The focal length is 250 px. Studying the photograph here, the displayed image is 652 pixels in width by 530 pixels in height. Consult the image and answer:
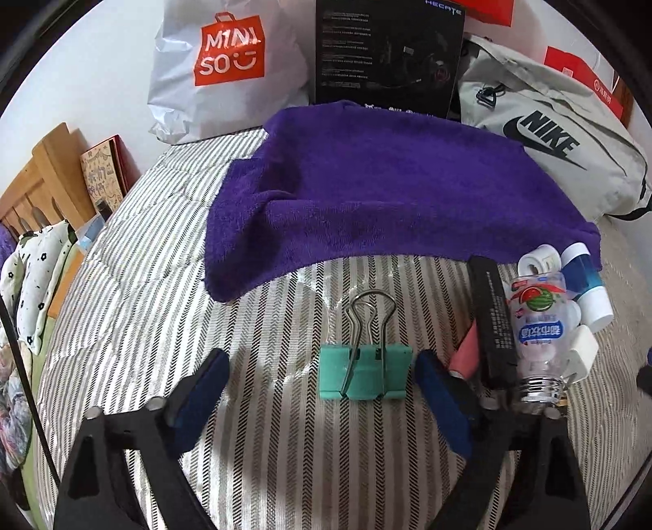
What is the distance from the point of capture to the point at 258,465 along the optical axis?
89 mm

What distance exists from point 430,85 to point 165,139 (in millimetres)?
406

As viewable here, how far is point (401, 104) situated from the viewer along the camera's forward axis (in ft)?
0.984

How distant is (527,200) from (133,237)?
16.27 inches

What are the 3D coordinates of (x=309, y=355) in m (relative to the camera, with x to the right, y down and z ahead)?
(-0.007, 0.037, 0.124)

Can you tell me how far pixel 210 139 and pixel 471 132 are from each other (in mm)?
374

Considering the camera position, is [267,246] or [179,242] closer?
[267,246]

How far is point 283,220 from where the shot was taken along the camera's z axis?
0.140 m

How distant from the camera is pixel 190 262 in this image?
15.8 cm

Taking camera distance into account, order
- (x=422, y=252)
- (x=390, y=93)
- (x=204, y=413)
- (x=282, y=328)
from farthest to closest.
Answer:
(x=390, y=93), (x=422, y=252), (x=282, y=328), (x=204, y=413)

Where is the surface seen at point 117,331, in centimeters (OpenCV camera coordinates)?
(-13.7, 3.3, 12.3)

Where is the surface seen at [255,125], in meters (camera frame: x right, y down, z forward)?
(-0.098, -0.229, 0.305)

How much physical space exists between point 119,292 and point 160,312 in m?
0.051

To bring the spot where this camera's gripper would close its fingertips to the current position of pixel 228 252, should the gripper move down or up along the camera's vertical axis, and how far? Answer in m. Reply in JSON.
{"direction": "up", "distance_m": 0.050}

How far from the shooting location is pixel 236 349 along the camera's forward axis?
12.4 centimetres

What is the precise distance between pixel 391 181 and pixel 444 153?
11.4cm

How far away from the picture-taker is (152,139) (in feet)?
1.438

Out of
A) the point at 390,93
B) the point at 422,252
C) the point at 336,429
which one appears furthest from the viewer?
the point at 390,93

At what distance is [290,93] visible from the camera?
28.1 cm

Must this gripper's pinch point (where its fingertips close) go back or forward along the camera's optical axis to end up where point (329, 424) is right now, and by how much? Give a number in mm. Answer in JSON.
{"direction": "back", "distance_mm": 26}

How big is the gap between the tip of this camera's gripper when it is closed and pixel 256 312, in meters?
0.042

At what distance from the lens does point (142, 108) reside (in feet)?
1.200

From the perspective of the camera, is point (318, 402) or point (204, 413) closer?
point (204, 413)

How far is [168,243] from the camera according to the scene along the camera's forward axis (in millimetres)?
169

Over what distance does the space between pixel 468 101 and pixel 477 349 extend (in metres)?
0.385

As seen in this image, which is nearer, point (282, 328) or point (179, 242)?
point (282, 328)

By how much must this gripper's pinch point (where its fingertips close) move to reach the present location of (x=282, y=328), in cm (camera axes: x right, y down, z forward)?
(-2.1, -1.0, 0.2)
